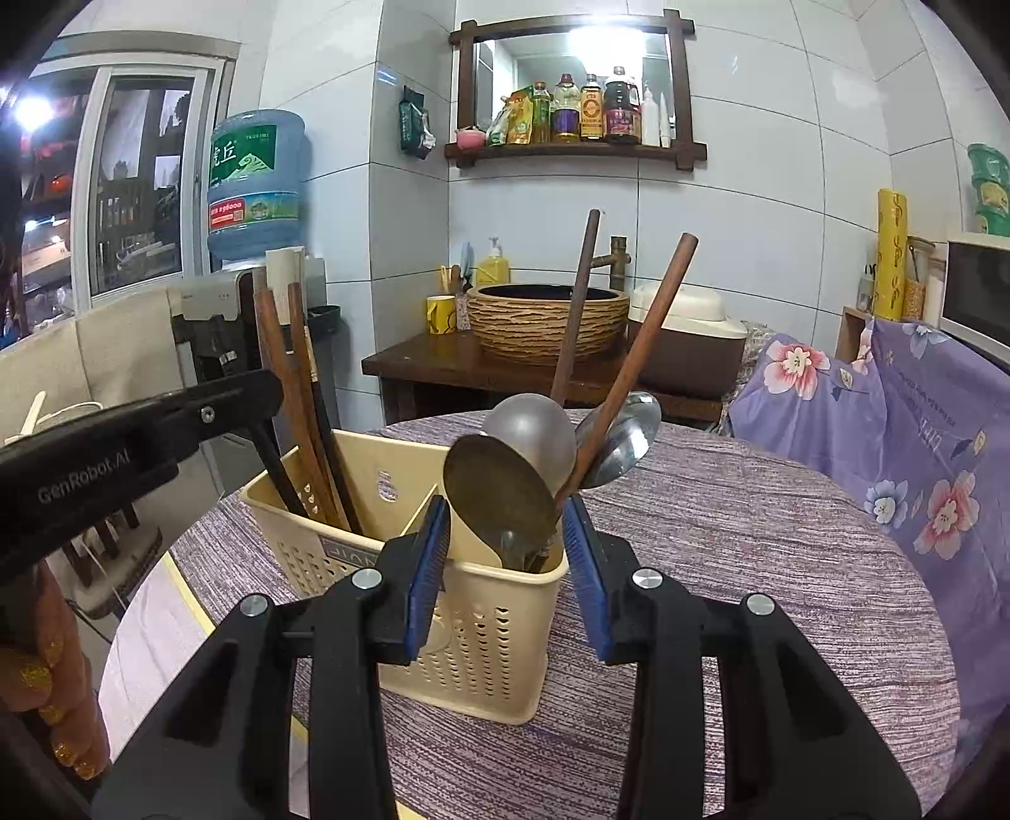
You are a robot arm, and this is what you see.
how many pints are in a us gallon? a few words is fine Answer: 8 pints
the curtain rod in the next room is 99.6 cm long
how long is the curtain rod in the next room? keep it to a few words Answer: 99.6 cm
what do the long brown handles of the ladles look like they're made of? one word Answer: wood
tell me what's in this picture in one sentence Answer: a black gripper is in front of a cream plastic basket holding ladles and other utensils on a round cloth-covered table, with a tiled wall, a basin and a shelf of bottles behind it.
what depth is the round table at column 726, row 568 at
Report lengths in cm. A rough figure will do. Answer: 28cm
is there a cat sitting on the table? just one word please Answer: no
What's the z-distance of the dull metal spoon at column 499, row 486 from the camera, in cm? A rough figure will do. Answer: 13cm
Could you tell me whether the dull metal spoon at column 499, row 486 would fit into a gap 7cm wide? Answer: Yes
